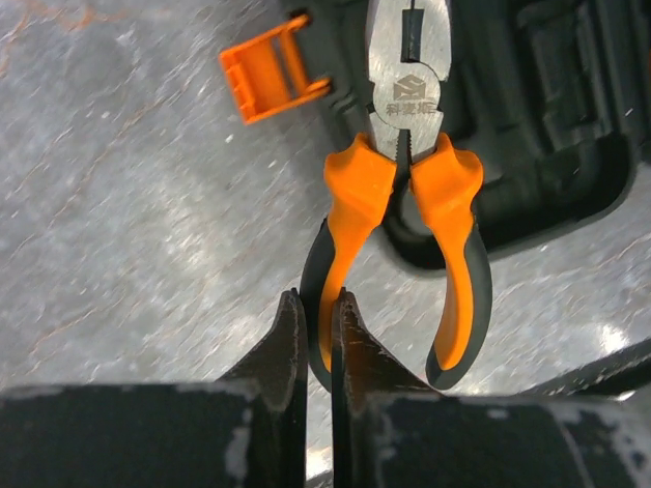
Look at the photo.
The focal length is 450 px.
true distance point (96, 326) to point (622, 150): 301 mm
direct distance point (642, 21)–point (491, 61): 71 mm
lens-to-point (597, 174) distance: 249 mm
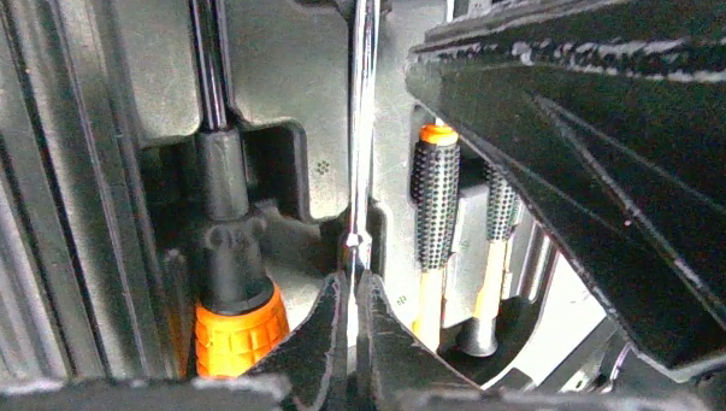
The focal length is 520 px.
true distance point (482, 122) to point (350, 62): 32 mm
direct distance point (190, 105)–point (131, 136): 13 mm
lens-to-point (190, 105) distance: 100 mm
